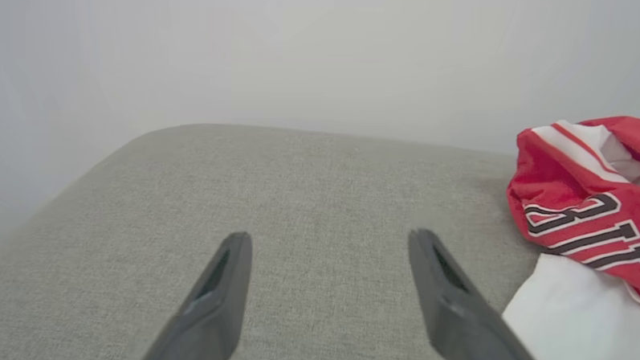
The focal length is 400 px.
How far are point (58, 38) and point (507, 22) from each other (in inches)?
26.20

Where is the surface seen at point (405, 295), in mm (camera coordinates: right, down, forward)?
(55, 74, 251)

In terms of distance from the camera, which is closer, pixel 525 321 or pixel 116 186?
pixel 525 321

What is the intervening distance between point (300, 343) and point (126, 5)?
58.3 centimetres

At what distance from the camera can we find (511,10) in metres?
0.512

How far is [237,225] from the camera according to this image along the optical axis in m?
0.315

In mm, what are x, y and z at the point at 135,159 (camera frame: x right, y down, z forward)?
(-195, -22, 425)

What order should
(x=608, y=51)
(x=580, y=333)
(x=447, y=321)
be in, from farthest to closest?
(x=608, y=51) → (x=580, y=333) → (x=447, y=321)

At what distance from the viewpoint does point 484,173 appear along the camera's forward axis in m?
0.388

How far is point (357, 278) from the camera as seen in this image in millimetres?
264

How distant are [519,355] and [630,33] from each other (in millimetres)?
625

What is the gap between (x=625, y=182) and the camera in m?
0.264

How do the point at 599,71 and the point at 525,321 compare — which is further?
the point at 599,71

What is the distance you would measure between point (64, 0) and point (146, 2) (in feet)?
0.427

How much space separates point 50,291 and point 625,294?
0.373m

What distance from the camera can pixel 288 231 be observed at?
1.003 ft

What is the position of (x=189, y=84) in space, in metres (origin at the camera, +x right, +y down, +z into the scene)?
(-0.209, -0.154, 0.645)

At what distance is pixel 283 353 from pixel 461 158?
0.289m

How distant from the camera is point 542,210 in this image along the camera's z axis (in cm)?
28.1

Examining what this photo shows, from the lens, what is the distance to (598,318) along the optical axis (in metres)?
0.222

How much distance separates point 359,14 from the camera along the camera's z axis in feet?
1.791

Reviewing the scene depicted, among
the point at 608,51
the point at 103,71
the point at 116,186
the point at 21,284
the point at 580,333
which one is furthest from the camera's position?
the point at 103,71
